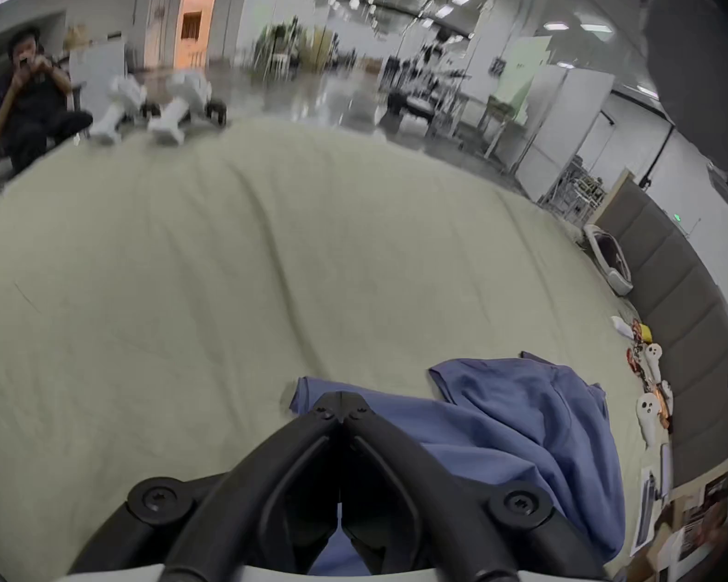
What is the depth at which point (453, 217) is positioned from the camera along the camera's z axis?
1.604ft

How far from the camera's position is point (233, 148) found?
434 millimetres

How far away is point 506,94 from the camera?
8.712 ft

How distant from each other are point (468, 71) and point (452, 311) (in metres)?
5.783

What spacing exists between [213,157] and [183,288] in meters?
0.320

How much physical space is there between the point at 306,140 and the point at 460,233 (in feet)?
1.344

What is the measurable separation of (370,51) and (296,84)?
7.738 feet

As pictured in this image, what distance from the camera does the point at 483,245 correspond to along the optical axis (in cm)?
45.7

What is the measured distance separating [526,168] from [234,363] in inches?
140.92

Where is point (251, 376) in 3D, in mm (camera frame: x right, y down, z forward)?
(-91, 71, 194)

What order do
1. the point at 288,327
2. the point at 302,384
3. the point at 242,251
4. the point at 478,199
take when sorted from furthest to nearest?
the point at 478,199, the point at 242,251, the point at 288,327, the point at 302,384

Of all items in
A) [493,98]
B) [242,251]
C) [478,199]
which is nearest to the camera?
[242,251]

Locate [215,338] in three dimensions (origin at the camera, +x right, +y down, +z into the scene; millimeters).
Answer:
(-129, 42, 203)

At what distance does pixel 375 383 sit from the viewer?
0.744 feet

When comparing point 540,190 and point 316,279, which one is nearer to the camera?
point 316,279

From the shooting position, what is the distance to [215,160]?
389 mm

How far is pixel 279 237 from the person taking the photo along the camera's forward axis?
30.6cm

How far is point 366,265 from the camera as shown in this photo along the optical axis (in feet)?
1.053

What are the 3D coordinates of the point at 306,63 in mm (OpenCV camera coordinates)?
(-1229, -5366, 4510)

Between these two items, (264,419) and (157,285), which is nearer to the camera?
(264,419)

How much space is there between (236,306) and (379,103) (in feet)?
15.362

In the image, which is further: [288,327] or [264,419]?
[288,327]

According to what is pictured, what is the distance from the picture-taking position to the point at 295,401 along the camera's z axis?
0.192 m
